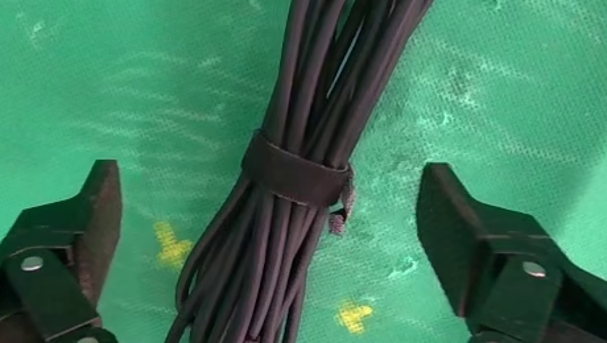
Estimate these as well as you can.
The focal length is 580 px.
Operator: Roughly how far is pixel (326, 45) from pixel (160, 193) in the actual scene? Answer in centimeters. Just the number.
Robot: 7.0
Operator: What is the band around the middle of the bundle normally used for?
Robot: Holding cables together
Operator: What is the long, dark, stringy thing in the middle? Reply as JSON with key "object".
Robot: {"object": "bundle of cables"}
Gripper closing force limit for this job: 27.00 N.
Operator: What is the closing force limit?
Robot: 27.00 N
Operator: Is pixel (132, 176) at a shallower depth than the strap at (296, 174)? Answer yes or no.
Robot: no
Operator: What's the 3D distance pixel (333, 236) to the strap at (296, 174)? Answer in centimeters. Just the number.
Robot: 4.3
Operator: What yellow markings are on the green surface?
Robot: Small cross-like marks
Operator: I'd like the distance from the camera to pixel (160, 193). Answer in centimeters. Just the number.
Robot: 17.5
